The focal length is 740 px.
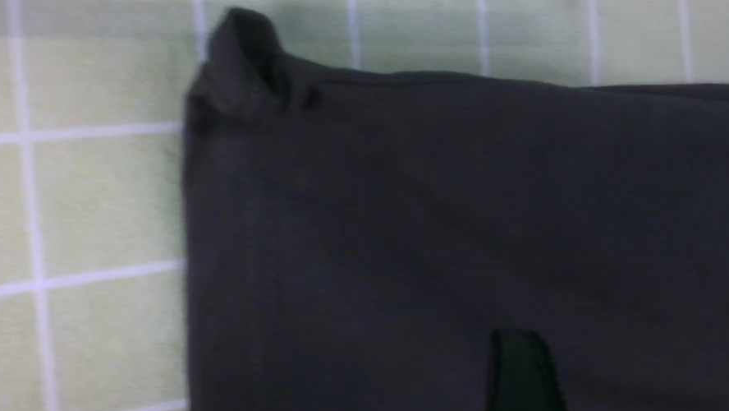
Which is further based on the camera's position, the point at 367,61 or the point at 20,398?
the point at 367,61

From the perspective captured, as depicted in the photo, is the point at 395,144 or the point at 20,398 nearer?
the point at 20,398

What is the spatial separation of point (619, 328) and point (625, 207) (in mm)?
43

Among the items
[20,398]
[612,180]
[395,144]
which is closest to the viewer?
[20,398]

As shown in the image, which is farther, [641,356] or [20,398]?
[641,356]

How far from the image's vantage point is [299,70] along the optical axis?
0.694ft

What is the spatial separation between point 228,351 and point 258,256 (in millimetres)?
27

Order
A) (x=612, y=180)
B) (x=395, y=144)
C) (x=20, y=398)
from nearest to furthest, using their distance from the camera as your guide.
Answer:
(x=20, y=398) → (x=395, y=144) → (x=612, y=180)

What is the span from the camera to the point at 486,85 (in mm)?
237

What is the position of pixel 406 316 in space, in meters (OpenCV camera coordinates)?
(0.013, 0.034, 0.230)

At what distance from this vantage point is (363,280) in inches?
8.82

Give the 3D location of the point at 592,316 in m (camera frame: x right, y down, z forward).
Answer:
(0.080, 0.039, 0.258)

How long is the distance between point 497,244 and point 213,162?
9.7 centimetres

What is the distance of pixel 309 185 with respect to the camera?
21.6 cm

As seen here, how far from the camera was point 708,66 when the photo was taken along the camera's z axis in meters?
0.289

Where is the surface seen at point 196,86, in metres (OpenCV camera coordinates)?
(-0.045, -0.032, 0.201)

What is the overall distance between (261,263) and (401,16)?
0.297 feet

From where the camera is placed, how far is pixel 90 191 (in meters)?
0.200

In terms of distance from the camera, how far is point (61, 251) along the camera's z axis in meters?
0.197

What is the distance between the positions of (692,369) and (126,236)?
0.677ft

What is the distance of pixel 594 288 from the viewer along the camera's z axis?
259mm

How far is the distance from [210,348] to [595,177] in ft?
0.470

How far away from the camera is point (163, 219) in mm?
207
